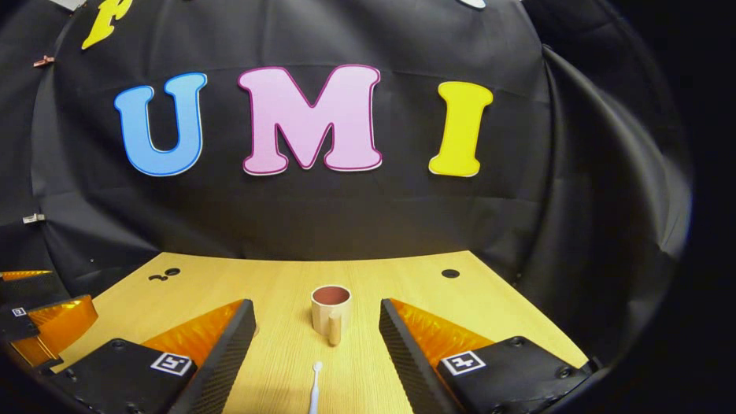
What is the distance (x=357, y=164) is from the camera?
2.051 feet

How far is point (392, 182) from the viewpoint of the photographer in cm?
66.7

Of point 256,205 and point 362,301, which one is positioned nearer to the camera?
point 362,301

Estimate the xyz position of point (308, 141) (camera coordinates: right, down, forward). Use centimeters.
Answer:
(-13.8, -17.8, 57.3)

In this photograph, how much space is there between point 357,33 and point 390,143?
33.7 centimetres

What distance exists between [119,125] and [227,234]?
521 millimetres

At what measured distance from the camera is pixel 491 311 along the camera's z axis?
1.590ft

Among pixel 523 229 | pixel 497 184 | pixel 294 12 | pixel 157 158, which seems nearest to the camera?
pixel 294 12

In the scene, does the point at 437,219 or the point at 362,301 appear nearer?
the point at 362,301

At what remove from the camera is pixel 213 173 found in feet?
1.828

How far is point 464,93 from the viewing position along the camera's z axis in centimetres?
59.8

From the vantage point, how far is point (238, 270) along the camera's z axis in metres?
0.655

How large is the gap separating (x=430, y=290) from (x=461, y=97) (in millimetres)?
573

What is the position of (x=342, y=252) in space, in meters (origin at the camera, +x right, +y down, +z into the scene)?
(-0.074, 0.154, 0.742)

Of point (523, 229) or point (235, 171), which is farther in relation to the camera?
point (523, 229)

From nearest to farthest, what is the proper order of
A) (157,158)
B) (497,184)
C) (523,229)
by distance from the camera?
(157,158) < (497,184) < (523,229)

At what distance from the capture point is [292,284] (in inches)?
24.25

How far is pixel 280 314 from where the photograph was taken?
0.488 metres

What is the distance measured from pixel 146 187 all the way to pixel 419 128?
0.809 metres

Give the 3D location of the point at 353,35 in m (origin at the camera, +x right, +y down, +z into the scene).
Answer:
(-0.010, -0.474, 0.489)

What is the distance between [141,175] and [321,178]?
1.793 ft

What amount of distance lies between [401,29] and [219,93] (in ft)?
1.667

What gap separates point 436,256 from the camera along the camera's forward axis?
781mm
